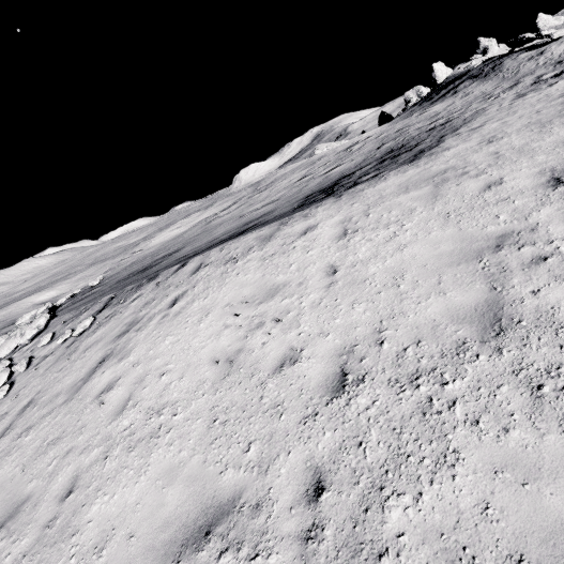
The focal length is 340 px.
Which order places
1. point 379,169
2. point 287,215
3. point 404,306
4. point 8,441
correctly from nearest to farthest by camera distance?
1. point 404,306
2. point 8,441
3. point 287,215
4. point 379,169

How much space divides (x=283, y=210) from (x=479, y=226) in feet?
28.0

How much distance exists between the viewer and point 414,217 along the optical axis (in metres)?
7.58

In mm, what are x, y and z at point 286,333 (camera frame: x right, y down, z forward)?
(68, 917, 6180)

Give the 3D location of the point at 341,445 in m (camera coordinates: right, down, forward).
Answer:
(0.69, 1.91, 4.06)

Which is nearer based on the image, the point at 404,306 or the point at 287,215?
the point at 404,306

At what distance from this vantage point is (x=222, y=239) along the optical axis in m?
13.7

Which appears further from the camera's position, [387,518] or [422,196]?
[422,196]

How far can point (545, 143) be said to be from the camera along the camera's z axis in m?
8.45

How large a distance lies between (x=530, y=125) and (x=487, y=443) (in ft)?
34.3

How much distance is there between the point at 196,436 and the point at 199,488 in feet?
2.73

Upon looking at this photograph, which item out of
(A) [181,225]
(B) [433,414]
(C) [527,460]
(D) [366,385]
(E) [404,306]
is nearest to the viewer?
(C) [527,460]

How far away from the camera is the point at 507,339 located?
169 inches

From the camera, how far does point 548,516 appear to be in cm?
288

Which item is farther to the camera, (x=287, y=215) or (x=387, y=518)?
(x=287, y=215)

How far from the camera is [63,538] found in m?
4.63

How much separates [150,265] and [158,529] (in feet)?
43.5

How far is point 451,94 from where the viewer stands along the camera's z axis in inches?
1061

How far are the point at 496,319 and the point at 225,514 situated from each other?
4.14 metres

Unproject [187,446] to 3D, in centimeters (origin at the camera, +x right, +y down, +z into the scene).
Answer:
(-138, 240, 500)

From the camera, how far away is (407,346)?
4.84 meters

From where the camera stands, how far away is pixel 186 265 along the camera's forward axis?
1015 centimetres

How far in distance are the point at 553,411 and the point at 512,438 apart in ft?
1.63
